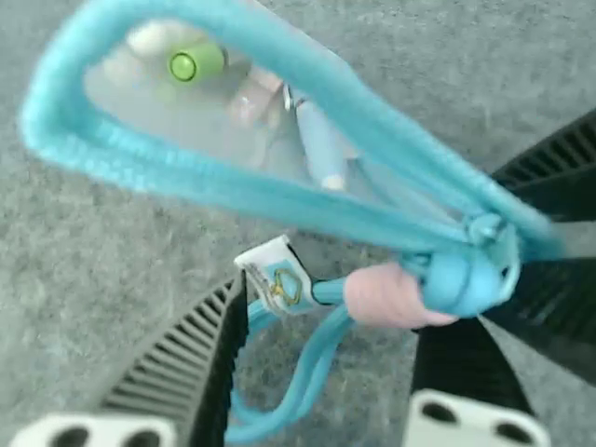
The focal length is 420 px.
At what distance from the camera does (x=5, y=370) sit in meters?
0.17

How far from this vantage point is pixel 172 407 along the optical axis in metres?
0.08

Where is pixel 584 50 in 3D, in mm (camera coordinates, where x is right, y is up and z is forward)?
(170, 103, 249)

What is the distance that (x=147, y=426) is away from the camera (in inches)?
2.76

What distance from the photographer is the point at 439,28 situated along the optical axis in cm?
26.2

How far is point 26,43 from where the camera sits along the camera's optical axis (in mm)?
266

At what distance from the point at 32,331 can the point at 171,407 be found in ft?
0.46

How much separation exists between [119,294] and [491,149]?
0.20 m

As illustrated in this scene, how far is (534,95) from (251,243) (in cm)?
17.6

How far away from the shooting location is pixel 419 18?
26.9cm

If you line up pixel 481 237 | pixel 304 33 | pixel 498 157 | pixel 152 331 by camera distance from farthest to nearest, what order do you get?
1. pixel 304 33
2. pixel 498 157
3. pixel 152 331
4. pixel 481 237

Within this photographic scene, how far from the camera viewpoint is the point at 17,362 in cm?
17.5

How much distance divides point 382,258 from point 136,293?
112 mm

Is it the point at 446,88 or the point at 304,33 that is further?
the point at 304,33

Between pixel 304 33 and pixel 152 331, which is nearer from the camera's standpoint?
pixel 152 331

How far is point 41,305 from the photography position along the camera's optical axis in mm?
186

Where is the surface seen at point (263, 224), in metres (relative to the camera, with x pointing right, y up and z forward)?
(-0.017, -0.001, 0.203)
